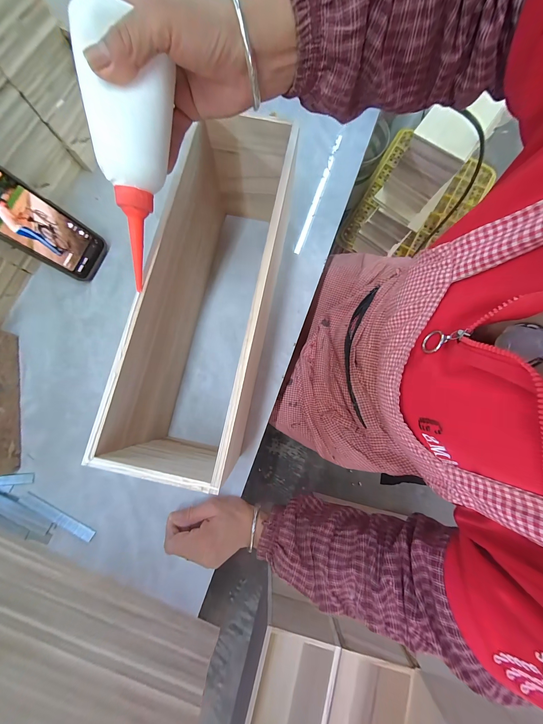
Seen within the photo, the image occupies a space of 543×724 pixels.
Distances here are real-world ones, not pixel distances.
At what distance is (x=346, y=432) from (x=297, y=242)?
33.6 cm

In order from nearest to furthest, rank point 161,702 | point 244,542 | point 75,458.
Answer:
1. point 161,702
2. point 244,542
3. point 75,458

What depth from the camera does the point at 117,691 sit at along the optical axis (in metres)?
0.22

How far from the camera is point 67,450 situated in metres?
0.36

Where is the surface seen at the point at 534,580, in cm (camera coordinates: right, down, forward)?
(15.5, 12.9, 14.4)

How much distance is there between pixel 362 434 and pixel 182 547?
0.30 m

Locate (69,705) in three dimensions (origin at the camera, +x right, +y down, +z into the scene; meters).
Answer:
(-0.168, 0.285, 0.204)

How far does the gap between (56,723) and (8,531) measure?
24.3 cm

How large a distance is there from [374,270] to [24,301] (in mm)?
608

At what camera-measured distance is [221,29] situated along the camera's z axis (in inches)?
6.43

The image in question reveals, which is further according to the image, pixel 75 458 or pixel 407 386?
pixel 75 458

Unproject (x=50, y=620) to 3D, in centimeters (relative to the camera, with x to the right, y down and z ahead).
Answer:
(-23.4, 27.4, 26.1)

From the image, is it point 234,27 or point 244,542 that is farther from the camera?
point 244,542

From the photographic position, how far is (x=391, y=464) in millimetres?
392

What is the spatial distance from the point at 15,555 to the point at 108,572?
11.8 centimetres

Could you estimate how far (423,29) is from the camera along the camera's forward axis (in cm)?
18.2

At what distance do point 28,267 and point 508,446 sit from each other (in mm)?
624

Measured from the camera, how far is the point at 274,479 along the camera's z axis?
3.308ft

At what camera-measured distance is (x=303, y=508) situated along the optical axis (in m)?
0.34

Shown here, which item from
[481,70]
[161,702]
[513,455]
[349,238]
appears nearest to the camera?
[513,455]

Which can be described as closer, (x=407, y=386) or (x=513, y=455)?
(x=513, y=455)

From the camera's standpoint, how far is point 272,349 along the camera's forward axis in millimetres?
393

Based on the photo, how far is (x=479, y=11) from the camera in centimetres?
17.7
